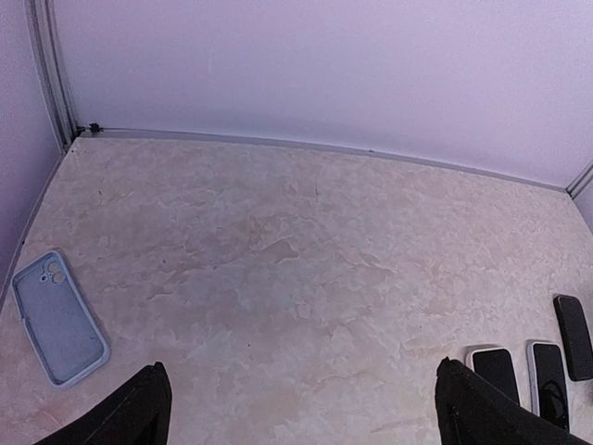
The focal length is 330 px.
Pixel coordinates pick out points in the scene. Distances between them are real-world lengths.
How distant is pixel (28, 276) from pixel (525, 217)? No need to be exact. 80 centimetres
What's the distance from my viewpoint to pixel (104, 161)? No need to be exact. 41 centimetres
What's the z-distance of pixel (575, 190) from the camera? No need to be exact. 68 centimetres
